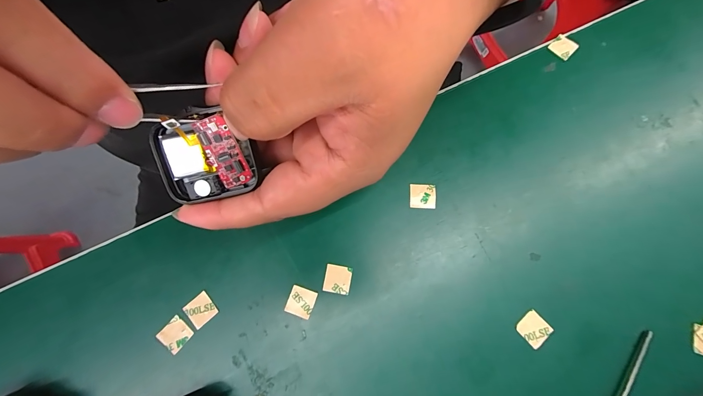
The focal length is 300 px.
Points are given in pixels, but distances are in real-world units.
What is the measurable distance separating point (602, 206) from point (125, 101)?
9.81 inches

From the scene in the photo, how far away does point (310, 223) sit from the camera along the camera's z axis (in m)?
0.183

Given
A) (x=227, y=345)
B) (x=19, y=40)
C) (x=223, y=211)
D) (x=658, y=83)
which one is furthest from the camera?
(x=658, y=83)

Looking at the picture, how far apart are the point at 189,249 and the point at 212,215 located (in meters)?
0.071

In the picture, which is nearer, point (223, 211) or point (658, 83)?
point (223, 211)

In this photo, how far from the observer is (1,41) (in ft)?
0.245

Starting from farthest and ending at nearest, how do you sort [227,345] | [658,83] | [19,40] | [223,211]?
[658,83] > [227,345] > [223,211] > [19,40]

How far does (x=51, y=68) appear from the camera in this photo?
0.272 ft

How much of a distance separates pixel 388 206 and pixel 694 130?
0.207 m

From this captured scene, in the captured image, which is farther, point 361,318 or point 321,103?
point 361,318

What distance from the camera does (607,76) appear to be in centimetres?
19.9

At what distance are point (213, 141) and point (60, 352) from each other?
162 mm

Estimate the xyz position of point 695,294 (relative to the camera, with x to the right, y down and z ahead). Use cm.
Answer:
(19.6, 5.5, 16.8)

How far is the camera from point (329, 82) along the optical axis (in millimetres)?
85

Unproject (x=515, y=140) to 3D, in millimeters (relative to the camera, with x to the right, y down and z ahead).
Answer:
(107, -38, 193)

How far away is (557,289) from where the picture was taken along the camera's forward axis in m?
0.173

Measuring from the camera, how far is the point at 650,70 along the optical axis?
0.663 ft

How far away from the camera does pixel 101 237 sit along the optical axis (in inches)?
36.18

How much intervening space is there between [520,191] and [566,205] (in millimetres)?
29

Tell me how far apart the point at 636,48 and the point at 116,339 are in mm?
382

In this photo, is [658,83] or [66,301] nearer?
[66,301]

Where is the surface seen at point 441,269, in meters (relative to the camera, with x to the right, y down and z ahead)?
(0.053, 0.043, 0.176)

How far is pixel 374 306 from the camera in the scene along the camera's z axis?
0.171m
